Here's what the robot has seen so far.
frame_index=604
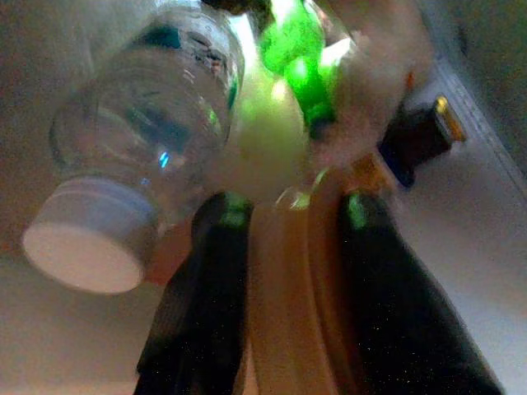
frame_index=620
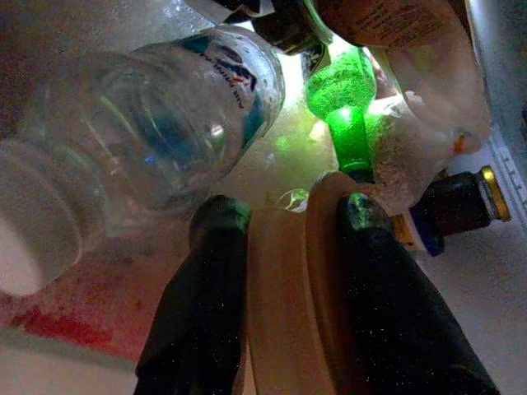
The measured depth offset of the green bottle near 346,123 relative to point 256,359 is twenty-two centimetres.
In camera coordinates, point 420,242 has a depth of thirty-six centimetres.
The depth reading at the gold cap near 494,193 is thirty-seven centimetres.
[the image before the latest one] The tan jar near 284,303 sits seven centimetres from the camera.
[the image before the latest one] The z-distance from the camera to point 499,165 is thirty-nine centimetres.
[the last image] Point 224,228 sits eight centimetres from the camera.
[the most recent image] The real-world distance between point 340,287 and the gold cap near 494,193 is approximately thirty-eight centimetres.
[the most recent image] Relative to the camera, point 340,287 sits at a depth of eight centimetres.
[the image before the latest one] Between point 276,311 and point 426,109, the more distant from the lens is point 426,109.
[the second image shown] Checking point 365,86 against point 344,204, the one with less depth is point 344,204.
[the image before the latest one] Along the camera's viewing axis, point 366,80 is thirty-one centimetres out.
